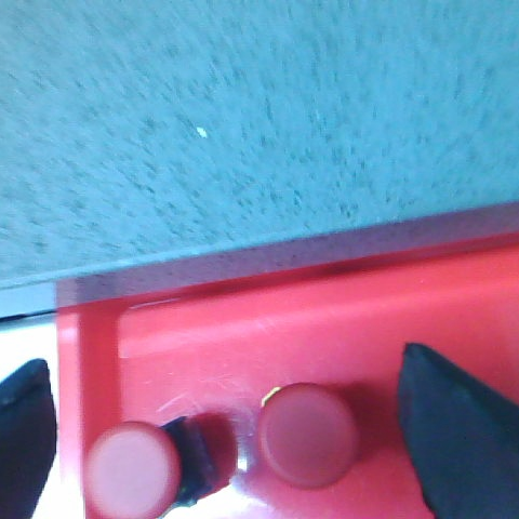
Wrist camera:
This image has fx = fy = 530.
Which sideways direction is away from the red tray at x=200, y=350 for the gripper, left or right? right
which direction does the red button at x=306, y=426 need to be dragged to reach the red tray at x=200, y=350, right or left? left
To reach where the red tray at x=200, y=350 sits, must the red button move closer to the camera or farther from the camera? farther
